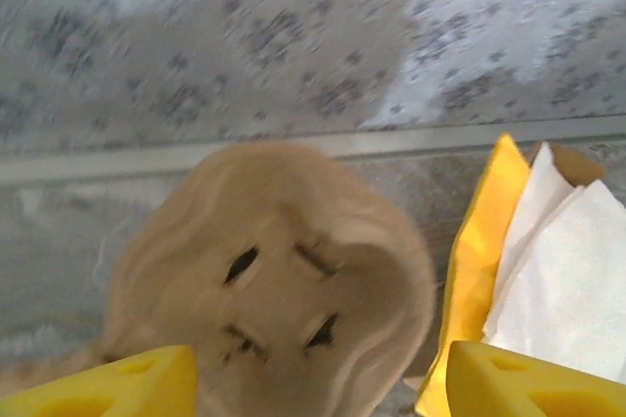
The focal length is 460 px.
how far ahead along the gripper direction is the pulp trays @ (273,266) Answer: 9.0 cm
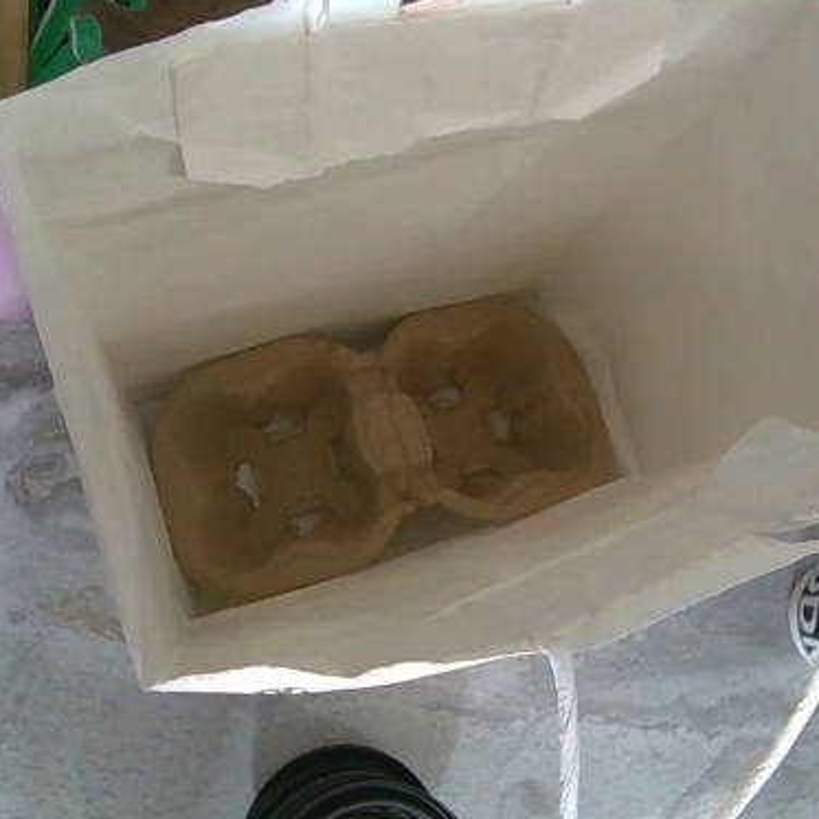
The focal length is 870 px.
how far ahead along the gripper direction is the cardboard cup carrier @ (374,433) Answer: 25.6 cm
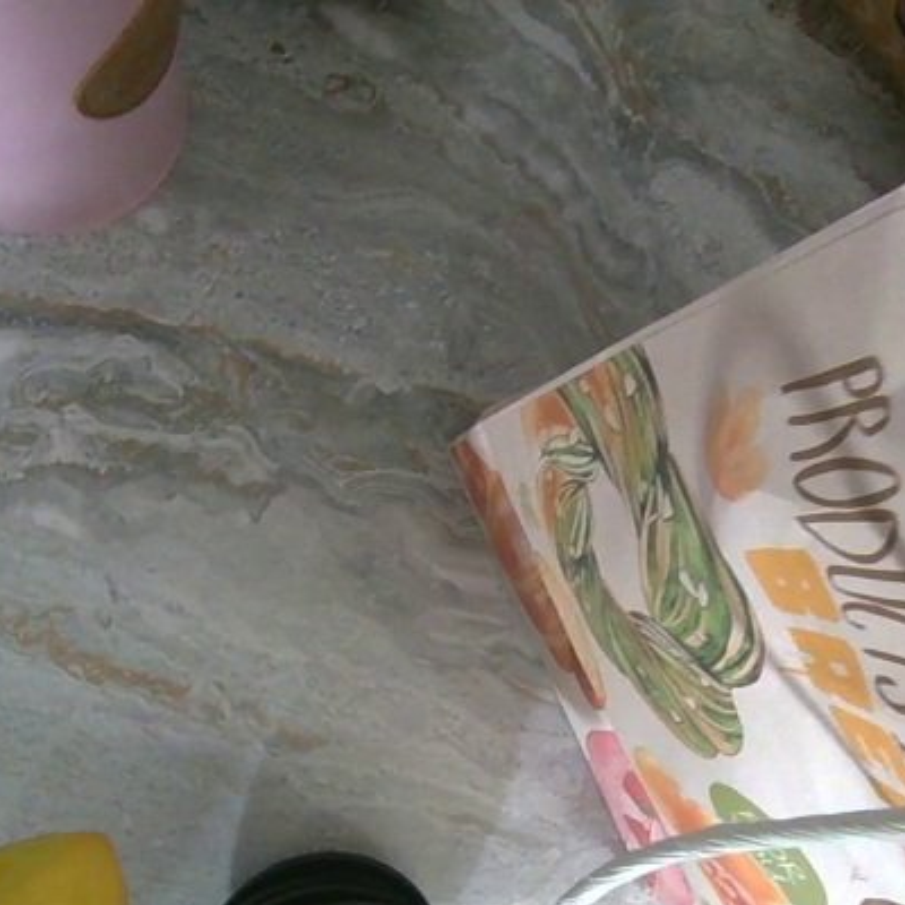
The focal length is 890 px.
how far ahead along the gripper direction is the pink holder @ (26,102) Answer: 19.0 cm
